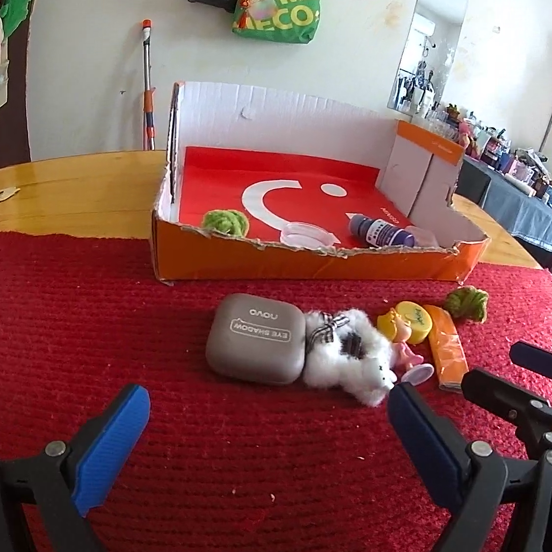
Prompt: If the white fluffy toy were moved slightly leftward in the frame, would it get farther from the green ball in the image? Format: JSON
Response: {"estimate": "no"}

Prompt: If someone said the purple bottle near (380, 232) is nearer the camera than the white fluffy toy, would they be wrong or right? Format: JSON
Response: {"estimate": "wrong"}

Prompt: A person stands in front of the camera, facing it. Which of their hands, left or right, is nearer to the purple bottle near (380, 232)? Format: JSON
Response: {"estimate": "left"}

Prompt: Suppose the image were accidentally flipped horizontally. Would the purple bottle near (380, 232) then show up to the right or left of the green ball? Format: JSON
Response: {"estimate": "left"}

Prompt: Going from the top of the image toward the bottom, which do you get to later: the white fluffy toy or the purple bottle near (380, 232)? Format: JSON
Response: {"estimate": "the white fluffy toy"}

Prompt: Pulled directly away from the camera, would the purple bottle near (380, 232) lead the way ahead of the white fluffy toy? Format: JSON
Response: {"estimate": "yes"}

